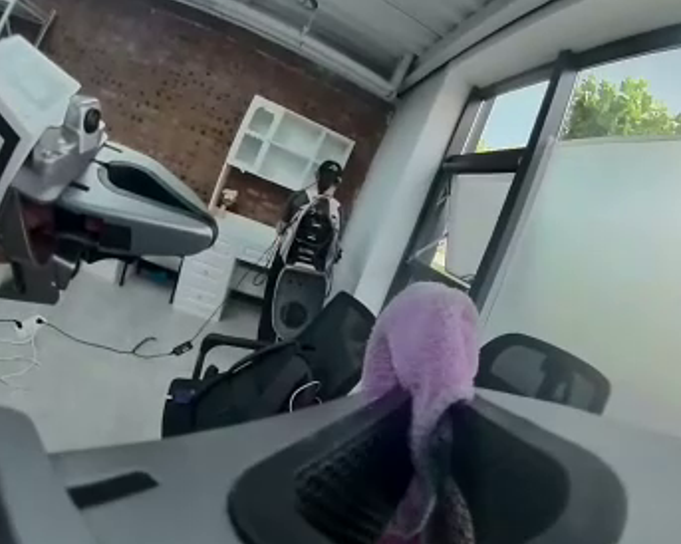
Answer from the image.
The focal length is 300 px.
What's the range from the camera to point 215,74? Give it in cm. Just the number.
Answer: 259.4
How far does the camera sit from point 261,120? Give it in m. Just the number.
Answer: 2.558
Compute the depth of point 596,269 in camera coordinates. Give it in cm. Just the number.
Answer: 84.4
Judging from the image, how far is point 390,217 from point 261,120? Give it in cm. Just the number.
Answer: 150.9
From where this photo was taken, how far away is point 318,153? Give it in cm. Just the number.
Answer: 276.1
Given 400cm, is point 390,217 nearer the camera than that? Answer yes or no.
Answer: yes
